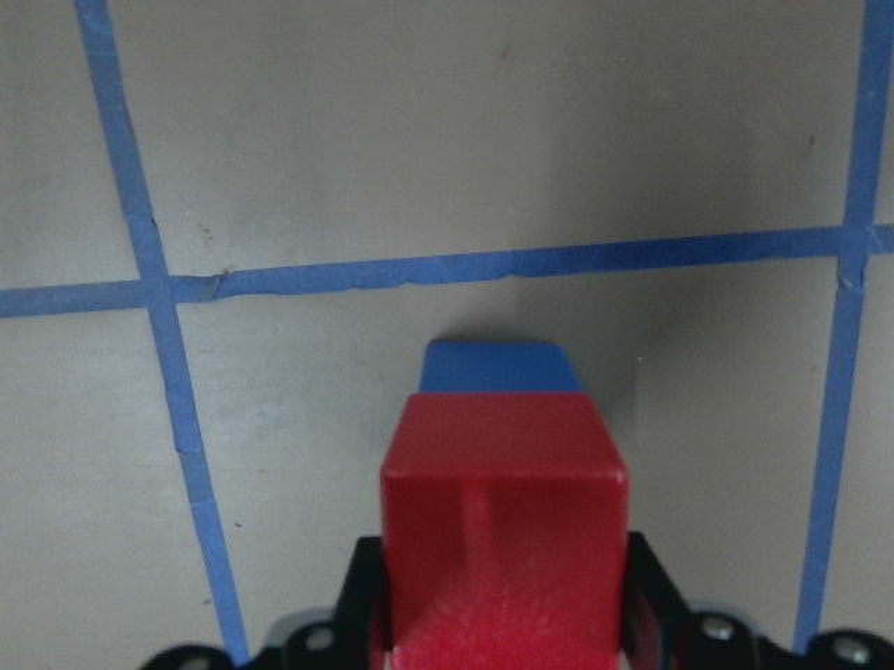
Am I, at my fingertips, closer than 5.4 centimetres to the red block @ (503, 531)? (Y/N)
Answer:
Y.
